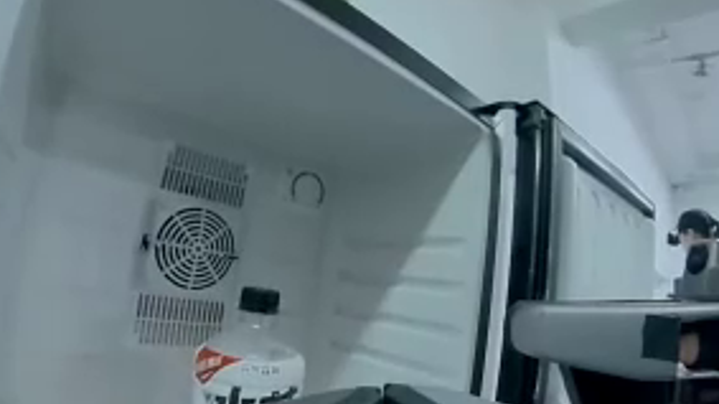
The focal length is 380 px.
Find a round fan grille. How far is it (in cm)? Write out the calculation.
Location: (186, 250)
Opposite edges: (163, 278), (223, 218)
Apparent size = sqrt((223 - 163)^2 + (278 - 218)^2) = 85 px
True size ≈ 8.4 cm
Depth = focal length * true size / apparent size = 380 * 8.4 / 85 = 37.6 cm
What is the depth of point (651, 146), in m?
3.889
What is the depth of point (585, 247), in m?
0.388
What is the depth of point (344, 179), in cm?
48.2
